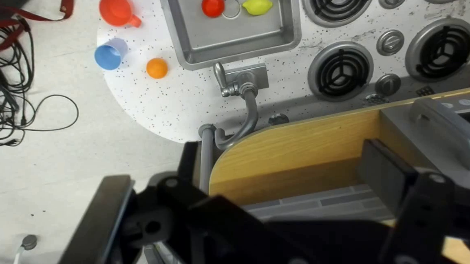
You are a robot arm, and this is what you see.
<question>Work out how far the drain at column 232, row 9 is from the camera's viewpoint. Measure in metres.</question>
<answer>0.620</answer>
<question>Before I do anything, I need to know how wide the blue cup at column 110, row 52 is. Measure in metres.</question>
<answer>0.065</answer>
<question>what is distance of the orange ball to the camera
Measure in metres.</question>
<answer>0.588</answer>
<question>Set the gripper width for the orange ball: how wide is it, in metres?</question>
<answer>0.042</answer>
<question>Tell me the distance from the viewpoint to the red-orange cup at column 115, row 6. Measure in metres.</question>
<answer>0.525</answer>
